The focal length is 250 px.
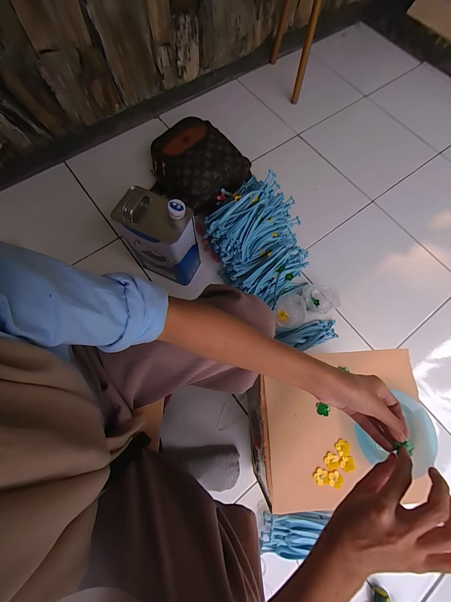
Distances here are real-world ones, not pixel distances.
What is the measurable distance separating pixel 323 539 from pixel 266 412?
176 mm

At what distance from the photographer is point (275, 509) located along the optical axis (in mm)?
376

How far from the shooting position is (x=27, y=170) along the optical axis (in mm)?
778

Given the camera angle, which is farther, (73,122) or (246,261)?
(73,122)

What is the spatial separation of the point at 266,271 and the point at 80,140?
729 millimetres

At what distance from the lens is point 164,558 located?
29.4 centimetres

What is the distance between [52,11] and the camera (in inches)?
23.34

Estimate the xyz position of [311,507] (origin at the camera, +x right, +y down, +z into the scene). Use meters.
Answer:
(0.134, 0.322, 0.384)

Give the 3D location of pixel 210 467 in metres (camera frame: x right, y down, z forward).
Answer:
(-0.034, 0.385, 0.569)

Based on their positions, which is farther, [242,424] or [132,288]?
[242,424]

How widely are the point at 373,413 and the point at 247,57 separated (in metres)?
1.268

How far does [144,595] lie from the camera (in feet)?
0.878

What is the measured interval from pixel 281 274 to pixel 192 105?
76.2 cm

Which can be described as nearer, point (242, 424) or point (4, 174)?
point (242, 424)

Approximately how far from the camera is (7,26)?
0.569 metres

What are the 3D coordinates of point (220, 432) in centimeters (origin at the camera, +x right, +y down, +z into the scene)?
(-1.3, 33.4, 62.5)

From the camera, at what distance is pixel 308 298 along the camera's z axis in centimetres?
69.1

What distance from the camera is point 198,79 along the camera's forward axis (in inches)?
34.96

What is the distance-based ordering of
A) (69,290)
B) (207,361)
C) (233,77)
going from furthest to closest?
1. (233,77)
2. (207,361)
3. (69,290)

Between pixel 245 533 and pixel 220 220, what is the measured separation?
0.663 meters

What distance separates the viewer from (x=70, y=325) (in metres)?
0.208

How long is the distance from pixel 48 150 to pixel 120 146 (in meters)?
0.221

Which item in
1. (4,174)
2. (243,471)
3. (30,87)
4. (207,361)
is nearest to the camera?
(207,361)
